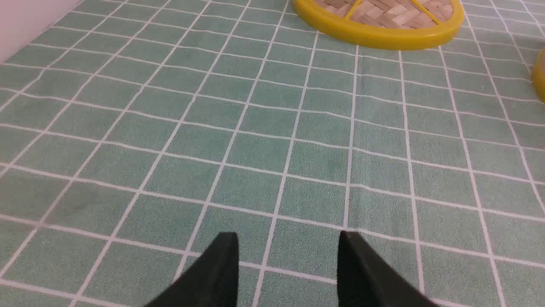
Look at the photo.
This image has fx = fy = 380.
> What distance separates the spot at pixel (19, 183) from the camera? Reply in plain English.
The camera is separated from the spot at pixel (19, 183) by 10.5 in.
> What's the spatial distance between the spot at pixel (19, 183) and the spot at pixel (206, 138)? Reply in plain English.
The distance from the spot at pixel (19, 183) to the spot at pixel (206, 138) is 5.3 in.
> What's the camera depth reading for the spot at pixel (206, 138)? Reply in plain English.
The camera sees the spot at pixel (206, 138) at a depth of 12.4 in.
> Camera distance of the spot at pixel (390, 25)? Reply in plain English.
Relative to the camera, the spot at pixel (390, 25) sits at a depth of 17.7 in.
